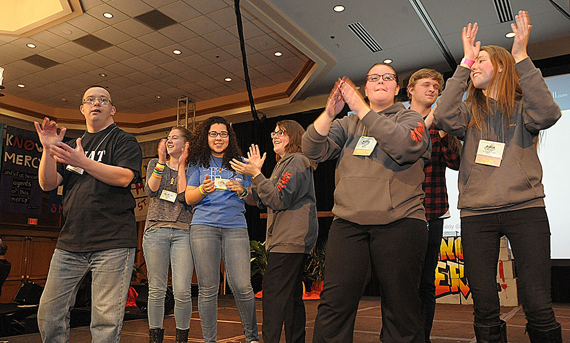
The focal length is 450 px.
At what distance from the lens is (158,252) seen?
262cm

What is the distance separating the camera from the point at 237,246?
2426 mm

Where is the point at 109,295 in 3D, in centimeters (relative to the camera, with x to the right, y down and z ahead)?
(-72, 51, 183)

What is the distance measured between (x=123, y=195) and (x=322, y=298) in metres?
1.01

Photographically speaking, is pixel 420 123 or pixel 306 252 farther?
pixel 306 252

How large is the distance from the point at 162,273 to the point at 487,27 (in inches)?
190

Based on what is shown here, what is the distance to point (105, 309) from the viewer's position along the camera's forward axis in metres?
1.81

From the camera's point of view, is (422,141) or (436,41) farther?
(436,41)

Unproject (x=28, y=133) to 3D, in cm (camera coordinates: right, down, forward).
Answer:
(-517, -78, 902)

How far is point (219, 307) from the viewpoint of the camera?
527 centimetres

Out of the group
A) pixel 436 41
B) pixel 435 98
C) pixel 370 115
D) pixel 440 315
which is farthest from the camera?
pixel 436 41

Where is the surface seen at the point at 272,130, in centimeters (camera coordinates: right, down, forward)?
(-24, -78, 846)

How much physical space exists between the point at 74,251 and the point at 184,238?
0.85 metres

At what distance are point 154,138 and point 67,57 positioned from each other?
3.30 m

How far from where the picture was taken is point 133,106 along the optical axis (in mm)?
9164

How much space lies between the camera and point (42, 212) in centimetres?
966

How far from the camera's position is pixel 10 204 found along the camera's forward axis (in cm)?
855

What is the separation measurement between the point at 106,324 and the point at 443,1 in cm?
459

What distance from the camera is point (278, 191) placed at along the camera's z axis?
2.22 meters

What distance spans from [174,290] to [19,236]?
8234 mm

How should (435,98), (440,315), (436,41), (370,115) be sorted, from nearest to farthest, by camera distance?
1. (370,115)
2. (435,98)
3. (440,315)
4. (436,41)

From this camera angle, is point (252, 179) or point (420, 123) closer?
point (420, 123)

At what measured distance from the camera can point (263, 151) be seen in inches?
341
